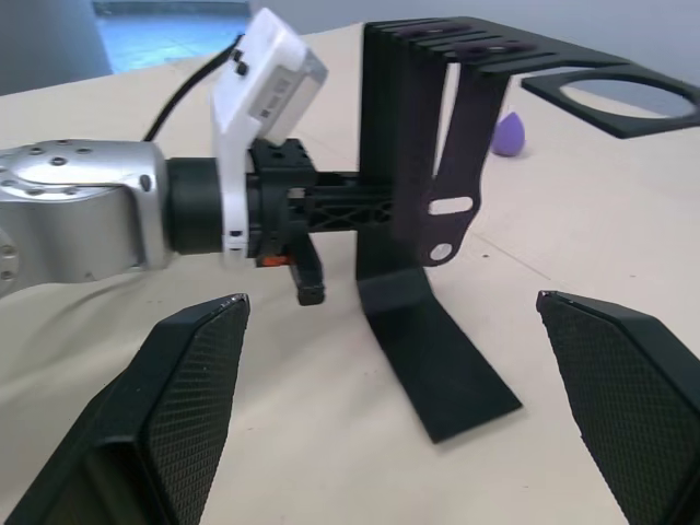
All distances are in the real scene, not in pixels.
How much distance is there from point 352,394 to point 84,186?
0.546ft

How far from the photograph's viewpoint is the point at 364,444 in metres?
0.22

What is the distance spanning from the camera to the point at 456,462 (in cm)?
21.3

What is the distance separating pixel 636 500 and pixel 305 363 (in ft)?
0.66

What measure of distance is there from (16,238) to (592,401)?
204 mm

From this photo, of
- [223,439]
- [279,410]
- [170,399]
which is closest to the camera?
[170,399]

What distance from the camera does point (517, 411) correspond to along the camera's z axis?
233 mm

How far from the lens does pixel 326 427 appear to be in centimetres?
22.6

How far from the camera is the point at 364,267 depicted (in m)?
0.29

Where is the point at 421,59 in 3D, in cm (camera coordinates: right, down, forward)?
(2.7, -7.4, 15.6)

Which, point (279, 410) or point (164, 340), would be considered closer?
point (164, 340)

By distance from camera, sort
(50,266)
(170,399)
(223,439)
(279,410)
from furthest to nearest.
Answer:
(279,410)
(50,266)
(223,439)
(170,399)

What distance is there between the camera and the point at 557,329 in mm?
95

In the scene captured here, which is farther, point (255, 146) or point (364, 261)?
point (364, 261)

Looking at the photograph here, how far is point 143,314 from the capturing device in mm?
279

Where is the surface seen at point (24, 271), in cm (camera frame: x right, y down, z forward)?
(-13.5, 0.4, 17.8)

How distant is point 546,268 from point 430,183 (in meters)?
0.18

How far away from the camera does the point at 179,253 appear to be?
0.692 feet

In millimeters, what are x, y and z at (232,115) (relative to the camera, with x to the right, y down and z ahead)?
(-48, -61, 178)

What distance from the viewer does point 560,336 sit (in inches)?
3.70

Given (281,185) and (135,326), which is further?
(135,326)

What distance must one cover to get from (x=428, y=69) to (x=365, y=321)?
165 millimetres
